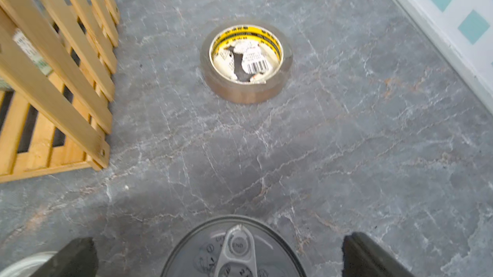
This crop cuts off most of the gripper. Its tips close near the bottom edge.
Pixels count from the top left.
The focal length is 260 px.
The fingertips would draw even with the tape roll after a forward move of 0.229 m.
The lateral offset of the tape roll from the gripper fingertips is 0.029 m to the right.
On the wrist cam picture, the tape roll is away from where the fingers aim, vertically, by 0.009 m up.
